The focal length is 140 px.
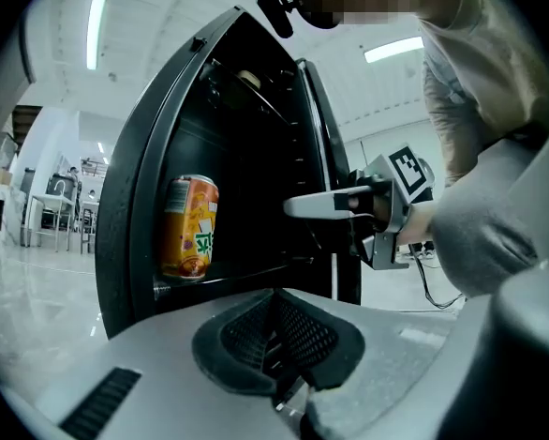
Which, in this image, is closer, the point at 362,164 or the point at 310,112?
the point at 310,112

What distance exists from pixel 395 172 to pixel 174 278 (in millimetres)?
268

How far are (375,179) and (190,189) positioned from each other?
20.7 cm

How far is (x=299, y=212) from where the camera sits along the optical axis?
159mm

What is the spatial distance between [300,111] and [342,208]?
41.4 cm

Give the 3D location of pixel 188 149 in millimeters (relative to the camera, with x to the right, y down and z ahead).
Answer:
(-248, -203, 348)

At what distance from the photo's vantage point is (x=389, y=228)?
13.3 centimetres

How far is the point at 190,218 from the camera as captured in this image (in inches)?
5.39

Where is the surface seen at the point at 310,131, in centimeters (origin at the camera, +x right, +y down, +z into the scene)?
(10.4, -25.3, 36.0)

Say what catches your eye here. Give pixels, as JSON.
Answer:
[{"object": "door shelf", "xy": [218, 278]}]

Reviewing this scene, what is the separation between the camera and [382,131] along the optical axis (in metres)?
2.45

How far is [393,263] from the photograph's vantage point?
0.15 m

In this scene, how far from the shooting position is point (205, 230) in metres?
0.15

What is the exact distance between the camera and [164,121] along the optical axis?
3.06 inches

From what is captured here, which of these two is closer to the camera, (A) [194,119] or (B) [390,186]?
(B) [390,186]

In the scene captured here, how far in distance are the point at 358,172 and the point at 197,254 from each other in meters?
0.24

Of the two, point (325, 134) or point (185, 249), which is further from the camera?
point (325, 134)

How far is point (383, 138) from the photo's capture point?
2467mm
